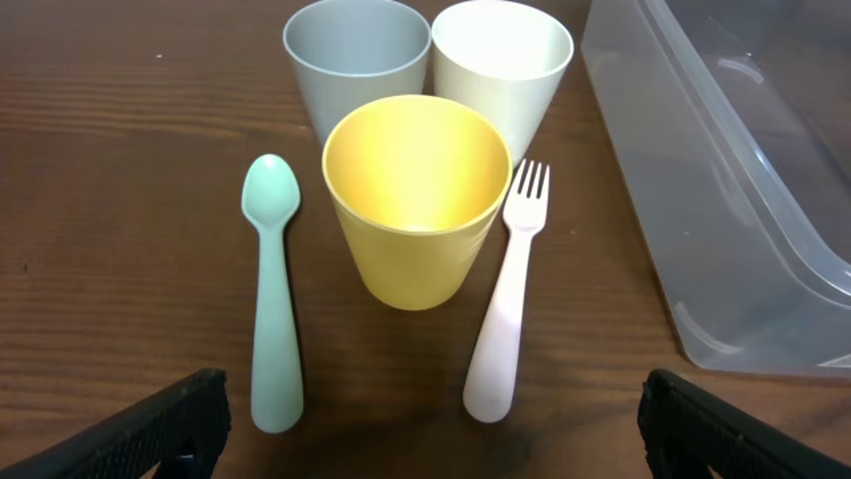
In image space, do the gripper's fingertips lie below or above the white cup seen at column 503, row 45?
In the picture, the gripper's fingertips are below the white cup seen at column 503, row 45.
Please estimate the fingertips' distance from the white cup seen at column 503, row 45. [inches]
The straight-line distance between the gripper tips and the white cup seen at column 503, row 45 is 8.9 inches.
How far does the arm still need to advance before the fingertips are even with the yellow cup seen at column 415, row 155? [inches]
Projected onto the approach axis, the distance from the fingertips to the yellow cup seen at column 415, row 155 comes to 5.3 inches.
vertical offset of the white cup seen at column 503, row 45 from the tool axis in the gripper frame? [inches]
The TCP, moving up or down in the end effector's frame to center on the white cup seen at column 503, row 45, needs to go 2.5 inches up.
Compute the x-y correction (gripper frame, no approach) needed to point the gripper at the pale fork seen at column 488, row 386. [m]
The in-plane displacement from the gripper axis to the pale fork seen at column 488, row 386 amounts to 0.029 meters to the right and 0.075 meters down.
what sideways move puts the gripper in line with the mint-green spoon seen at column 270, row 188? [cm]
The sideways correction needed to align the end effector with the mint-green spoon seen at column 270, row 188 is 9.1 centimeters to the left.
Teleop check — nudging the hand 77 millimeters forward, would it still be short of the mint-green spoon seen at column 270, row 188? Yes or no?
yes
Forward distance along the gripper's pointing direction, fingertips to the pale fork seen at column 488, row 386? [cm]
Projected onto the approach axis, the distance from the fingertips to the pale fork seen at column 488, row 386 comes to 7.8 centimeters.
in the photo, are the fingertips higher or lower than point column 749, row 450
The fingertips are higher in the photo.
